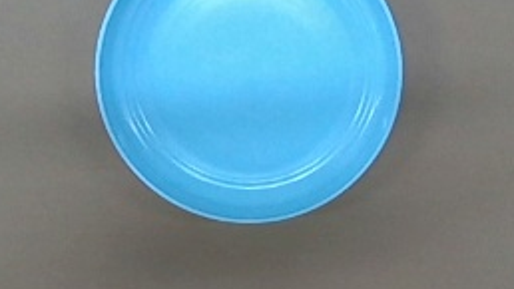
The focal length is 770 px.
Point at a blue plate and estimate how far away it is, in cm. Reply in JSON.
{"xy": [252, 66], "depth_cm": 51.4}
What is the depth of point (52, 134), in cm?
52.9
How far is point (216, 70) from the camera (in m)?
0.51
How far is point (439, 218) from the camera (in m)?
0.55
